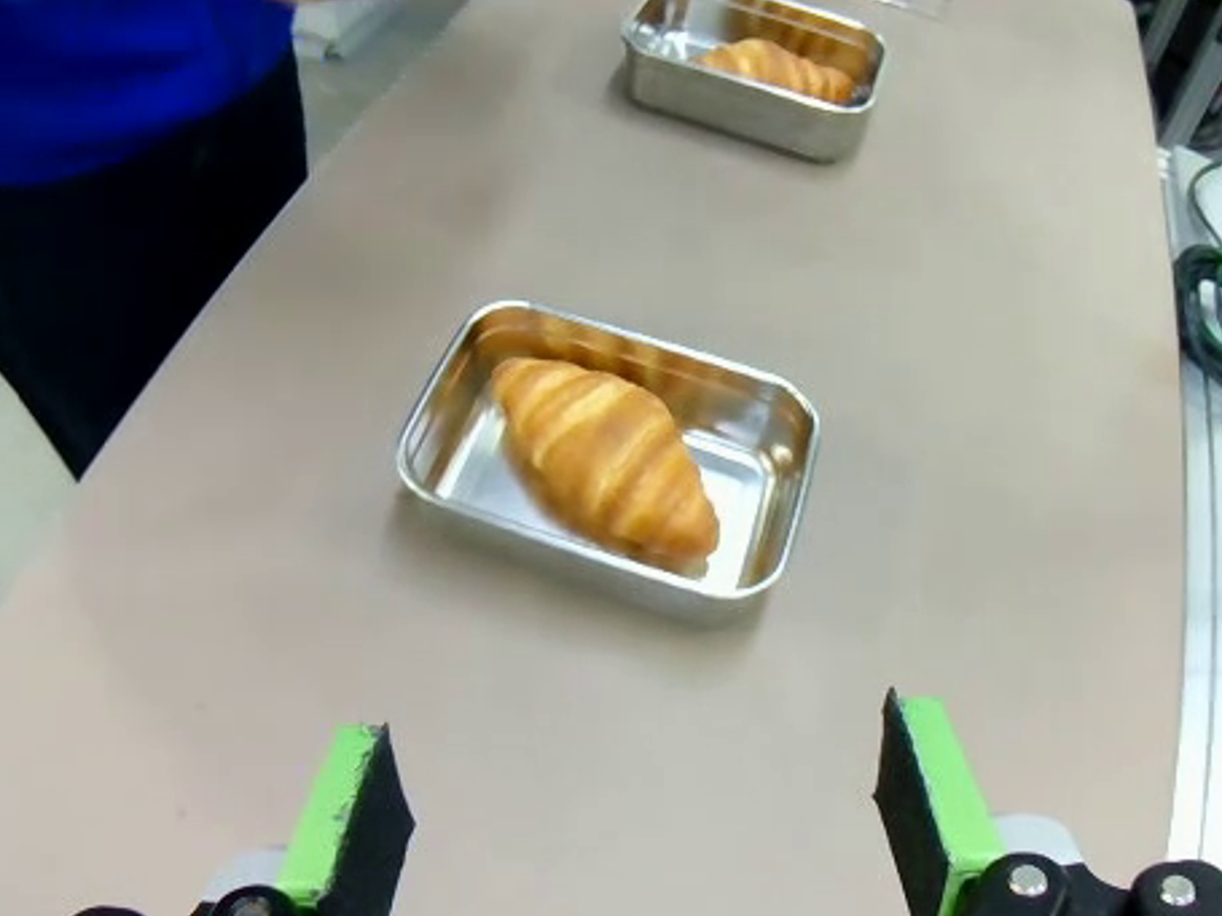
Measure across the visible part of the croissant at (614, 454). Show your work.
True size ≈ 7.4 cm
Endpoints: (541, 491), (675, 424)
Size in pixels = √((675 − 541)² + (491 − 424)²) = 150 px
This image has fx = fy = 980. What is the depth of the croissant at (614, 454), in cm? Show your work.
Depth = focal length × true size ÷ size in pixels = 980 × 7.4 ÷ 150 = 48.3 cm
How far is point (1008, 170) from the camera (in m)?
0.694
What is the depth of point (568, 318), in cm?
48.8
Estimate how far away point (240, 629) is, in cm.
43.7
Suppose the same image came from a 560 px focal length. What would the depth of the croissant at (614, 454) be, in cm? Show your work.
Depth = focal length × true size ÷ size in pixels = 560 × 7.4 ÷ 150 = 27.6 cm
